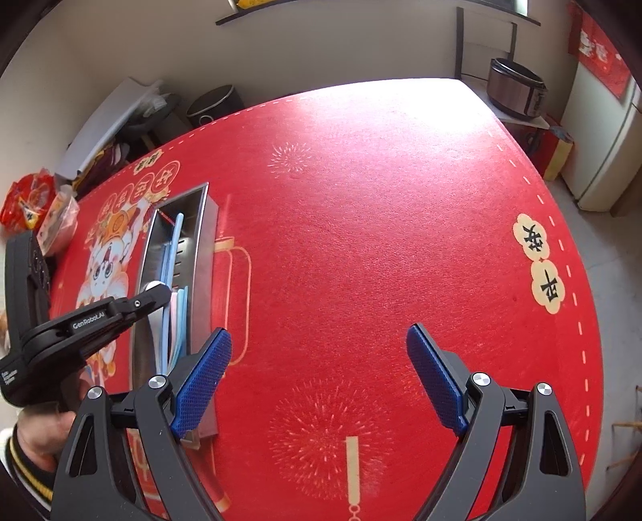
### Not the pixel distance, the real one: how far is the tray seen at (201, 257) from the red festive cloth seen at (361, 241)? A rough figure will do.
They're about 16 centimetres apart.

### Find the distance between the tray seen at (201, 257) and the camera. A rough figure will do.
24 centimetres.

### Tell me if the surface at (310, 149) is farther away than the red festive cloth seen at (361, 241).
yes

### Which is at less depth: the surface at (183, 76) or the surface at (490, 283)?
The closer one is the surface at (490, 283).

